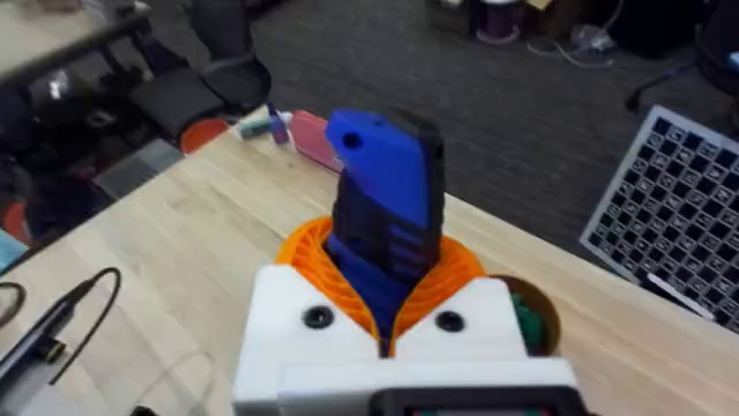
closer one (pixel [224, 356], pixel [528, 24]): pixel [224, 356]
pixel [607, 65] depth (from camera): 2.84 m
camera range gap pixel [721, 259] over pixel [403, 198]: 1.22 m
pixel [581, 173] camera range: 2.20 m
